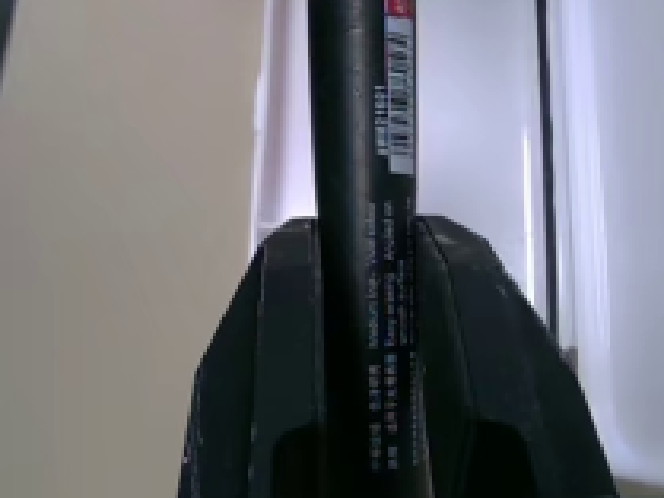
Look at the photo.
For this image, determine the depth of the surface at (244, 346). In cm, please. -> I'd estimate 9.2 cm.
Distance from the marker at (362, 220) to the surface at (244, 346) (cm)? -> About 3.4 cm apart.
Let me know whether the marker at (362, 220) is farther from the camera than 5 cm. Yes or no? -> yes
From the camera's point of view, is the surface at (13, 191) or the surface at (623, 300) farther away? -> The surface at (13, 191), I'd say.
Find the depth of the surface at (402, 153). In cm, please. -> The camera is 11.9 cm from the surface at (402, 153).
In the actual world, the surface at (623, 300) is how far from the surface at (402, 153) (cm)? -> Around 9.2 cm.
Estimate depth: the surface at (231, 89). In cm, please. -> Close to 21.8 cm.
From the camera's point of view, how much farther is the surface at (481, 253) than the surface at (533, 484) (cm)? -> 3.2 cm more distance.
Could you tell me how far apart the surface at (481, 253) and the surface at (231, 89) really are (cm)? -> Roughly 13.2 cm.
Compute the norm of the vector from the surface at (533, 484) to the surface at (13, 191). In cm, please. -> 18.4 cm
